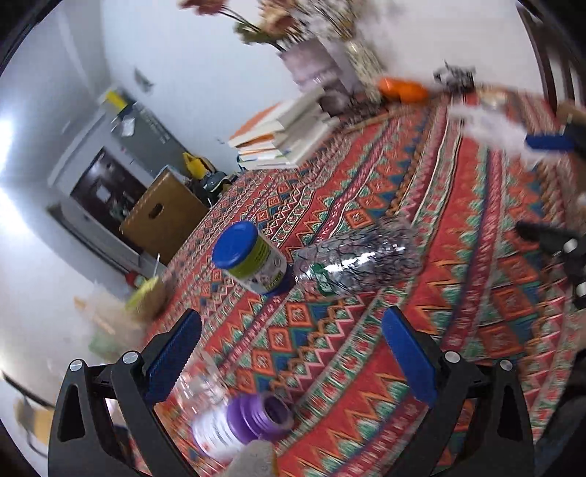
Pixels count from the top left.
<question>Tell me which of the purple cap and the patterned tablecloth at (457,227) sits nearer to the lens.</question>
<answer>the purple cap</answer>
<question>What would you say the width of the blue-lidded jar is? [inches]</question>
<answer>~2.2 inches</answer>
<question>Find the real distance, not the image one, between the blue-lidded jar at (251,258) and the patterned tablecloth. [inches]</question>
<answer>~8.8 inches</answer>
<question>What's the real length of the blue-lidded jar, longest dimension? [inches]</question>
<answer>~3.4 inches</answer>
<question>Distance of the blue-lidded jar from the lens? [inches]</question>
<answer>~8.8 inches</answer>
